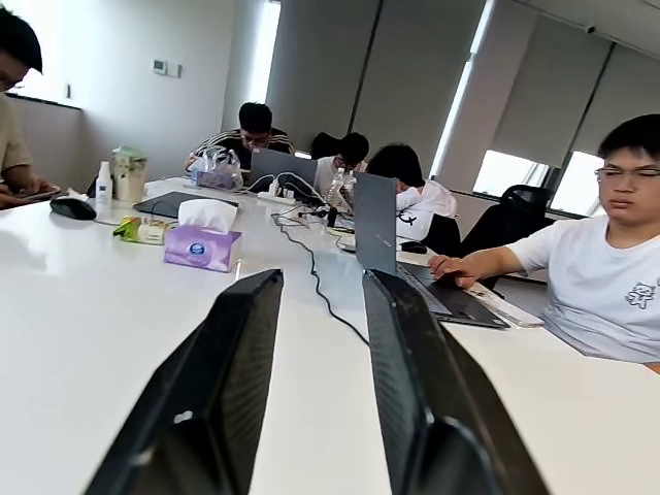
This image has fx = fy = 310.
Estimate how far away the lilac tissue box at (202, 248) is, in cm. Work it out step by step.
True size ~ 7.6 cm
Edges: (199, 268), (205, 229)
Size in the image = sqrt((205 - 199)**2 + (268 - 229)**2) = 39 px
Depth = focal length * true size / size in the image = 310 * 7.6 / 39 = 60.4 cm
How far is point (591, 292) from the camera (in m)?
0.85
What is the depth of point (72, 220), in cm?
71.1
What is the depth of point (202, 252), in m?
0.60
